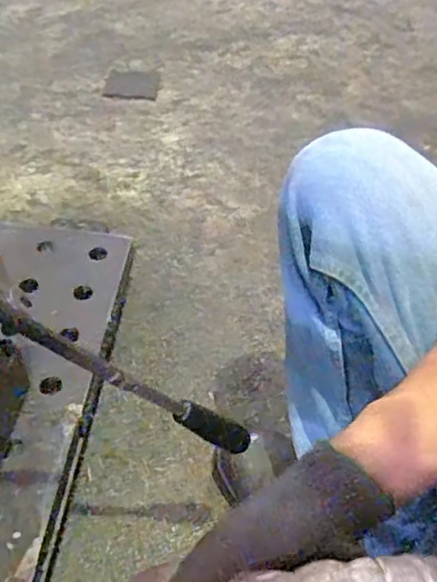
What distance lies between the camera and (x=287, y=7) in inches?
58.72

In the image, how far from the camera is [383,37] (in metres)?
1.400

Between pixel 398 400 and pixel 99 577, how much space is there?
41.1 cm

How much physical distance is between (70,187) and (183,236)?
0.804ft

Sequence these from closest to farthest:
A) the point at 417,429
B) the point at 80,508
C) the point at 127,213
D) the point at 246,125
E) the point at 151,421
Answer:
1. the point at 417,429
2. the point at 80,508
3. the point at 151,421
4. the point at 127,213
5. the point at 246,125

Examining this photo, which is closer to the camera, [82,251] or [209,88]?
[82,251]

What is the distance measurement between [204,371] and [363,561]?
465mm

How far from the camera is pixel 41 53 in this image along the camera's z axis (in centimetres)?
136.8

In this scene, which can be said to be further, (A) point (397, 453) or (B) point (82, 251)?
(B) point (82, 251)

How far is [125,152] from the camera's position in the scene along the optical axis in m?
1.142

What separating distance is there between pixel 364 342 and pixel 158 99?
952 mm

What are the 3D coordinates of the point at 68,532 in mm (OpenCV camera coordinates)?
(-168, 270, 639)

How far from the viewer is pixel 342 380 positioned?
497mm

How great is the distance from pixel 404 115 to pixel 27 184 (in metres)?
0.754

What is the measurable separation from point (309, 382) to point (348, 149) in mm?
208

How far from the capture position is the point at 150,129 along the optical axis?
46.76 inches

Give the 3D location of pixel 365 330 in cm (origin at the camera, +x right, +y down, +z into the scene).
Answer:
(11.3, 3.1, 45.9)

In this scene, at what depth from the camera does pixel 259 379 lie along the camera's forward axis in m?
0.783

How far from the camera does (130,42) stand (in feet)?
4.829

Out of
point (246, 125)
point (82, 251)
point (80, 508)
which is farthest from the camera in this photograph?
point (246, 125)

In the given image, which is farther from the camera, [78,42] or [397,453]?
[78,42]

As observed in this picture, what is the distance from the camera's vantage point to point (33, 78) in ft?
4.272

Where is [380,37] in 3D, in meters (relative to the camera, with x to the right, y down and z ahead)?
(0.370, -0.583, 1.402)
